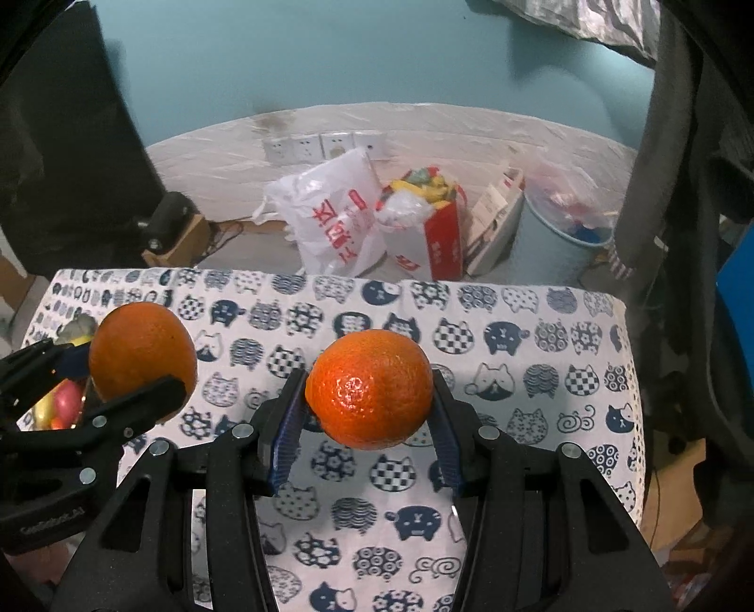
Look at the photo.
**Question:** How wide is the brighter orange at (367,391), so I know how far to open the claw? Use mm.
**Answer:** Looks like 43 millimeters.

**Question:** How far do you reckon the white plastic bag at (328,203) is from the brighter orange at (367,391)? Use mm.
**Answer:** About 634 millimeters apart.

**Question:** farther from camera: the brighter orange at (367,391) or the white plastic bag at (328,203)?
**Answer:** It's the white plastic bag.

